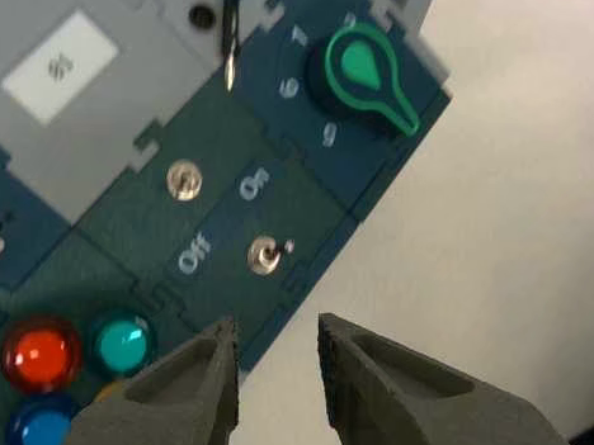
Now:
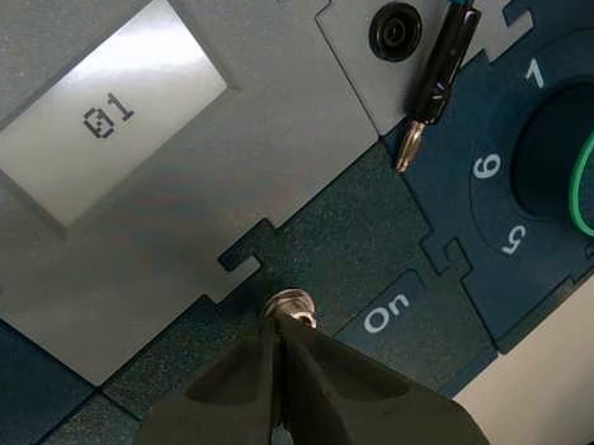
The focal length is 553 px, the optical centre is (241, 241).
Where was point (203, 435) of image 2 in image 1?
on the gripper
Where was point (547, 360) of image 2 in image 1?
[508, 334]
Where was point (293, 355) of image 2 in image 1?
on the gripper
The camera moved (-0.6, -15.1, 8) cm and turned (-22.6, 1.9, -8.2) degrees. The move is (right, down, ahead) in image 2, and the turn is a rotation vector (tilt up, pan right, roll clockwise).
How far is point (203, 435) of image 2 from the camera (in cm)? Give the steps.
Same point in image 1: it moves with the camera, so can't triangulate
Estimated depth ≈ 7.7 cm
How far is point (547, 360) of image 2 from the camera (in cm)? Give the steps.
Same point in image 1: (508, 334)
Lens distortion: small
With the camera's turn undone = (508, 334) rotated by (22.6, -1.9, 8.2) degrees = (485, 150)
Shift in y = 150 - 360 = -210 px
Pixels from centre = 150 - 241 = -91 px
Depth = (focal length * move down - pixels from centre * move ahead) / shift = (553 * (-15.1) - (-91) * 8) / (-210) = (-8350.3 - (-728)) / (-210) = -7622.3 / (-210) = 36.3 cm
